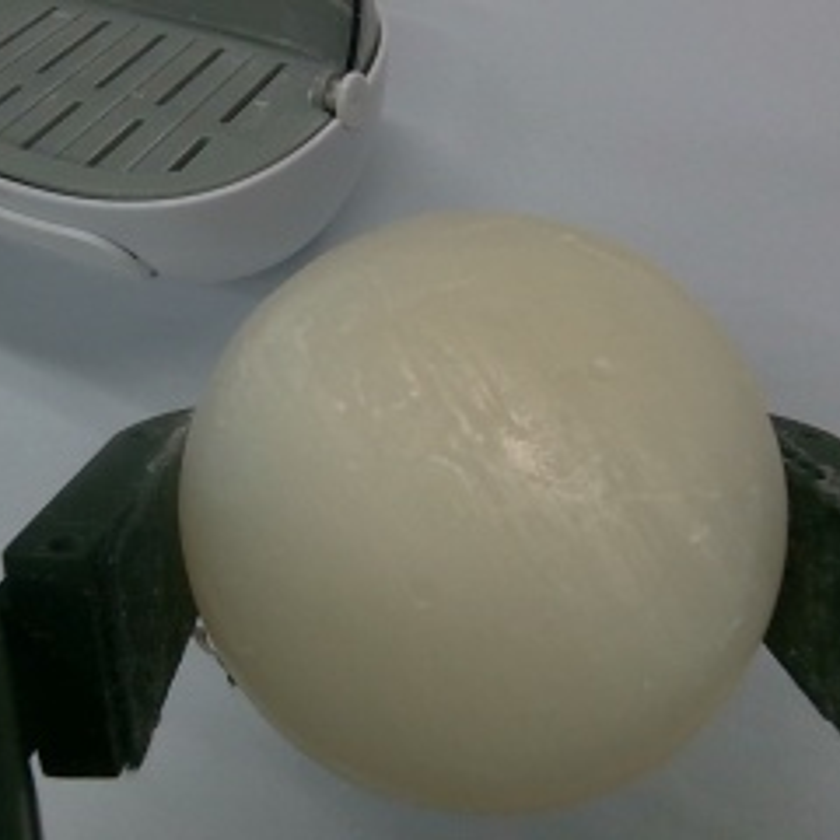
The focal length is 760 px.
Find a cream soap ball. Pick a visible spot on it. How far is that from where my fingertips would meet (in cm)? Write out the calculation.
Where the fingertips would meet: pixel (464, 463), depth: about 11.2 cm
Cream soap ball: pixel (484, 498), depth: about 6.3 cm
Forward = object depth - fingertip depth = 6.3 - 11.2 = -4.9 cm
Right of the fingertips: about -0.2 cm
Down from the fingertips: about 0.0 cm
Distance = sqrt(forward^2 + right^2 + down^2) = sqrt((-4.9)^2 + (-0.2)^2 + 0.0^2) = 4.9 cm
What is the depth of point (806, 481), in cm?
8.0
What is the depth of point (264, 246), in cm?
15.9
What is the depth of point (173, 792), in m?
0.14
